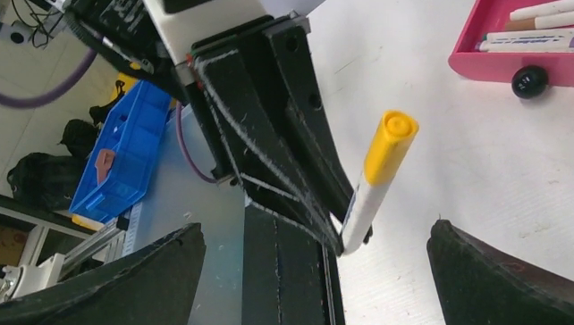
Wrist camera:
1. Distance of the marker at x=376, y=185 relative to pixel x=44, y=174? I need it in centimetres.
280.9 centimetres
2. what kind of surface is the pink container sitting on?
it's on a smooth whitish tabletop.
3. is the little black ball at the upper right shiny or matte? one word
shiny
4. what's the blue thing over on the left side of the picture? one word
crate
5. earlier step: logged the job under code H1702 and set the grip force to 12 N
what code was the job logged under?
code H1702
